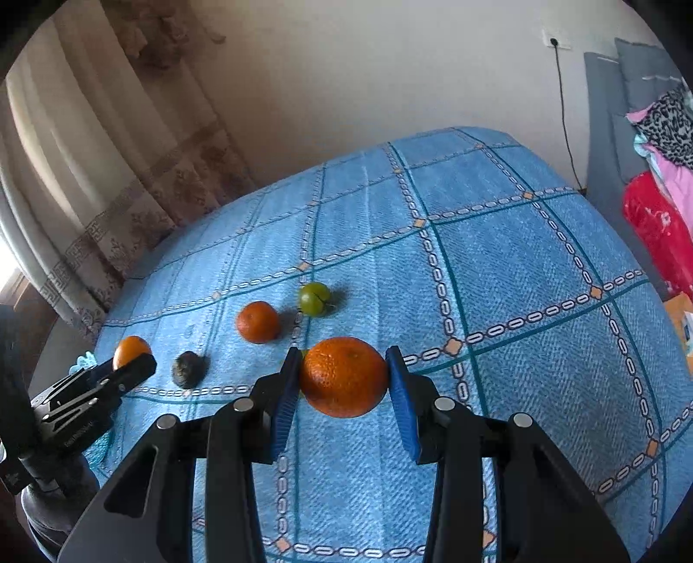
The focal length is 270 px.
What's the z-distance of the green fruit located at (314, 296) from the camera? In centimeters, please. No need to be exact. Roughly 21 centimeters from the viewpoint.
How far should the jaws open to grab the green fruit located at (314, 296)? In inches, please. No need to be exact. Roughly 1 inch.
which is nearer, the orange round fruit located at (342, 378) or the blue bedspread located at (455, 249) The orange round fruit, it seems.
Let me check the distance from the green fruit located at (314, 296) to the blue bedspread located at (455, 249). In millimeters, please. About 126 millimeters apart.
